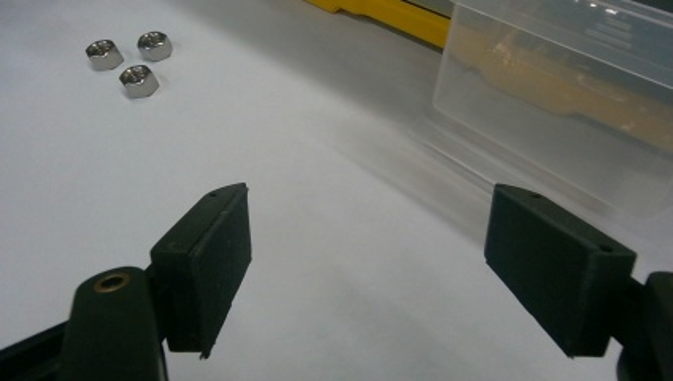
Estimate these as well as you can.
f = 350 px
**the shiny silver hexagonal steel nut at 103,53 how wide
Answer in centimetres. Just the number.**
2

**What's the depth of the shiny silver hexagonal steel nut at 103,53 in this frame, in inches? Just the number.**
10

